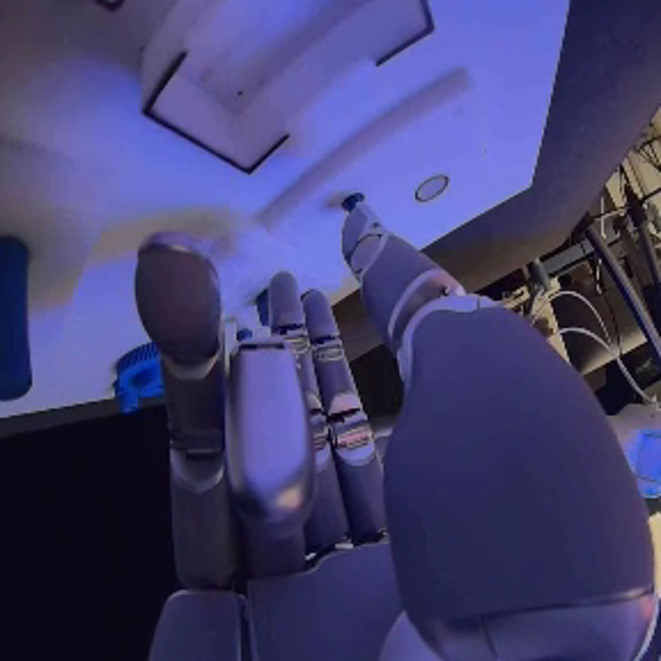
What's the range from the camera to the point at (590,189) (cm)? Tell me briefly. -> From the viewpoint of this photo, the point at (590,189) is 28.4 centimetres away.
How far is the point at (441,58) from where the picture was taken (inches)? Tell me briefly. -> The depth of the point at (441,58) is 3.8 inches.
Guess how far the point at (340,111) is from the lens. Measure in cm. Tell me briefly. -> The z-distance from the camera to the point at (340,111) is 11.2 centimetres.
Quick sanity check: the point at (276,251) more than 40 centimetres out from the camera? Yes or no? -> No
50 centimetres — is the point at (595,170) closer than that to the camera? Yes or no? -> Yes
